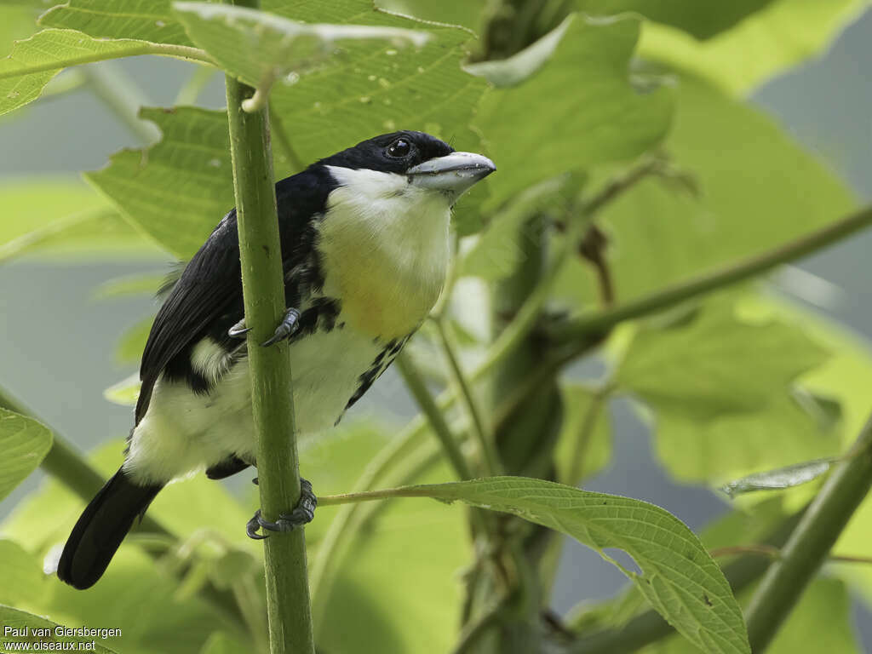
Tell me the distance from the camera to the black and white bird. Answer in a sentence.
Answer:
The black and white bird has a depth from the camera of 0.429 meters.
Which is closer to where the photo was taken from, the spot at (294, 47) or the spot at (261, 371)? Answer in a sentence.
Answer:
Between the spot at (294, 47) and the spot at (261, 371), the one closer to the camera is the spot at (294, 47).
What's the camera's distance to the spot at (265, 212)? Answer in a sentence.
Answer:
Seen from the camera, the spot at (265, 212) lies at a depth of 0.320 meters.
